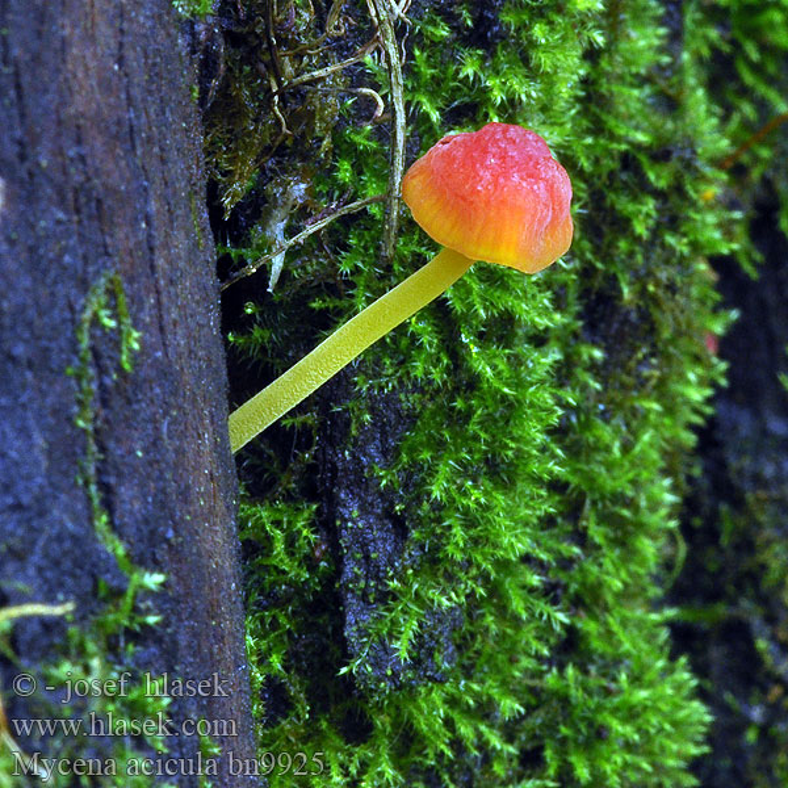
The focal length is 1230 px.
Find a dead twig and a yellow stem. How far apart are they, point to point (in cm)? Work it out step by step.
Dead twig: at (302, 237), depth ≈ 5.6 cm
Yellow stem: at (346, 347), depth ≈ 5.5 cm
Offset in the image plane ≈ 0.5 cm
Depth offset = 5.6 − 5.5 = 0.1 cm
Straight-line distance = √(offset in the image plane² + depth offset²) = √(0.5² + 0.1²) = 0.5 cm
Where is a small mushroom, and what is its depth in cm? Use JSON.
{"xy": [469, 226], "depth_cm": 5.2}
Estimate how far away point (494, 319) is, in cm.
6.0
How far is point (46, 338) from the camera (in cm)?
4.4
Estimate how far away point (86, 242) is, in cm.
4.5
